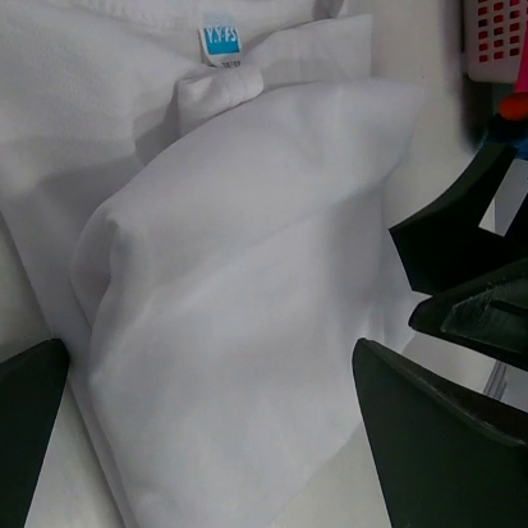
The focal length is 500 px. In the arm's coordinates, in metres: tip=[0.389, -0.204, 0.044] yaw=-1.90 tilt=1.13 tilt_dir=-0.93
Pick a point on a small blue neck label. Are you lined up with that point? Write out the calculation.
Small blue neck label: pixel (221, 38)
Spot straight below the gripper: (162, 346)
Offset right in the picture ~ 0.045 m
Offset up in the picture ~ 0.117 m
Picture right, in the arm's axes = (cos(yaw), sin(yaw)) = (cos(-1.90), sin(-1.90)) = (-0.323, -0.946)
Picture up, in the arm's axes = (-sin(yaw), cos(yaw)) = (0.946, -0.323)
Move = offset right * picture right + offset up * picture up = 0.045 * (-0.323, -0.946) + 0.117 * (0.946, -0.323) = (0.096, -0.080) m
Goal = tip + move = (0.389, -0.204) + (0.096, -0.080) = (0.485, -0.284) m
Length of the move = sqrt(0.096**2 + (-0.080)**2) = 0.125 m
Lined up (within 0.02 m)? 0.125 >= 0.02, so no
